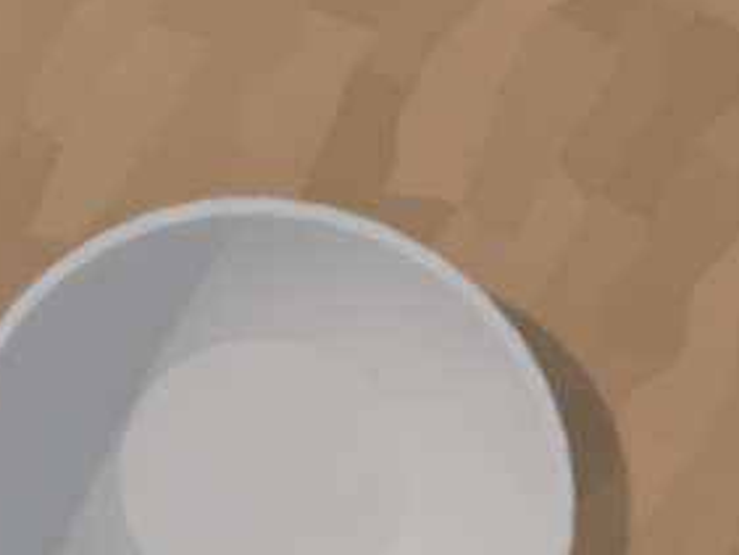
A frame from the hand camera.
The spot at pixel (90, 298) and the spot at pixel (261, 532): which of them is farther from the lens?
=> The spot at pixel (261, 532).
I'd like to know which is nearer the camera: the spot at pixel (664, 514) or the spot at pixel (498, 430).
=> The spot at pixel (498, 430).
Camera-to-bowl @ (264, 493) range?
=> 196 mm.
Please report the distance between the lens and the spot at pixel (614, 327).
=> 204 mm.
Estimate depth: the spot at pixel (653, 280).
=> 204 mm.
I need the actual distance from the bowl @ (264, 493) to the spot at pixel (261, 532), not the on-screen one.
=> 10 mm.
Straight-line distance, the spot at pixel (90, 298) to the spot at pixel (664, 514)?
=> 151 mm.
